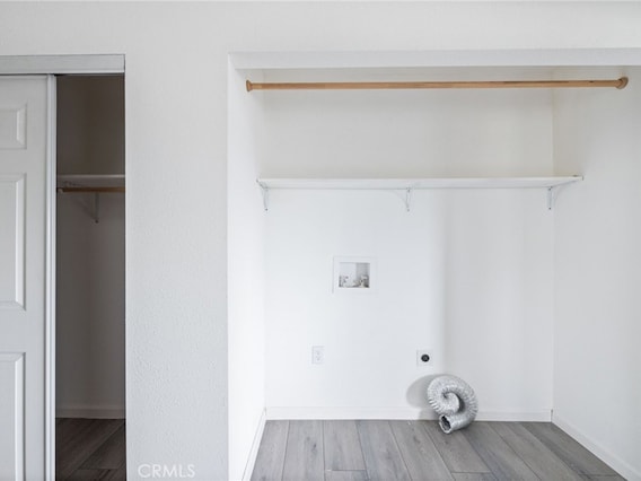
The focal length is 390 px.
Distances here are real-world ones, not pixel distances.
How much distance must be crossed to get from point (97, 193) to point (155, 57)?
1388mm

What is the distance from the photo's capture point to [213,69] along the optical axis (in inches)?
60.1

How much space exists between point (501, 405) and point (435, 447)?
666mm

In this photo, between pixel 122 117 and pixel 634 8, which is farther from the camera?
pixel 122 117

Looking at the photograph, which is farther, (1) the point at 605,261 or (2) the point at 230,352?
(1) the point at 605,261

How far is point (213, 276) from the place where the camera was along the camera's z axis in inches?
59.9

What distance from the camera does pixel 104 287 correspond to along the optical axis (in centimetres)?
259

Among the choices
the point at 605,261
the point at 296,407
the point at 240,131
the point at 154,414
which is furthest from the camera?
the point at 296,407

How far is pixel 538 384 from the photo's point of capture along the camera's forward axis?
2.64m

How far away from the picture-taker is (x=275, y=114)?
8.59 feet

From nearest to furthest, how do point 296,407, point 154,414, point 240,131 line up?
point 154,414, point 240,131, point 296,407

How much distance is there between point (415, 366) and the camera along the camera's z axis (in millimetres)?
2631

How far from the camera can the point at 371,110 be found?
8.65 ft

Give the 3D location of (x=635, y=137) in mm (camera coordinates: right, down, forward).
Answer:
(1539, -505, 1984)

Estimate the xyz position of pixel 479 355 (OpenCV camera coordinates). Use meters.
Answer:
(1.04, 0.76, 2.64)

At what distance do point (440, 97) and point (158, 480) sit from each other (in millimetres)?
2617

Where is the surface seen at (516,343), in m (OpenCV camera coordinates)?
(1.28, 0.68, 2.64)

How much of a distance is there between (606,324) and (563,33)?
1494 mm

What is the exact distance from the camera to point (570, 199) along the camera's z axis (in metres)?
2.46

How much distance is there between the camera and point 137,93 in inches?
59.8

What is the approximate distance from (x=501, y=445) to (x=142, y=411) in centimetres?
197

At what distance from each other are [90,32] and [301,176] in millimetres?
1396

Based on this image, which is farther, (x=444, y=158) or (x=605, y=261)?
(x=444, y=158)
